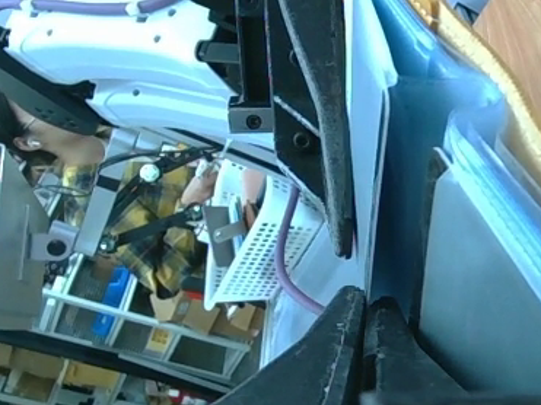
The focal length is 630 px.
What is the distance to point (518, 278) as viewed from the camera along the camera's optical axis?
7.4 cm

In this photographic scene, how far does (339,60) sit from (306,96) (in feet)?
0.117

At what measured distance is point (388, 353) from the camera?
0.097 meters

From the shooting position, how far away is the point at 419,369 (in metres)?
0.090

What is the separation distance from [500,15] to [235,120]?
1.524 feet

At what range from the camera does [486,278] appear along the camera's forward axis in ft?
0.275

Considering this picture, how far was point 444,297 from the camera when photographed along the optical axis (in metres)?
0.101

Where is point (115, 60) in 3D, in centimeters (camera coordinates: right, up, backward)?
(-9.7, 9.3, -44.0)

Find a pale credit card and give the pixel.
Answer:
(365, 128)

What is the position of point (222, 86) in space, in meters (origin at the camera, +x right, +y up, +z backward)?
(-0.025, 0.067, -0.380)

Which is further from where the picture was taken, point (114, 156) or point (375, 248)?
point (114, 156)

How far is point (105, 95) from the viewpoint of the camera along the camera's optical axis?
50.4cm

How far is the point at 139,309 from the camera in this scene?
4.366 m

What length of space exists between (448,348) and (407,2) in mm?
65

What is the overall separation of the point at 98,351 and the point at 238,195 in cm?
354.8

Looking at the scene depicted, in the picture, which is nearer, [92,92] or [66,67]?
[66,67]

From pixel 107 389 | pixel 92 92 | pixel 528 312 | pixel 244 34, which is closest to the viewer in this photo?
pixel 528 312

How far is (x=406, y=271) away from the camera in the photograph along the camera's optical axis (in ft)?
0.393
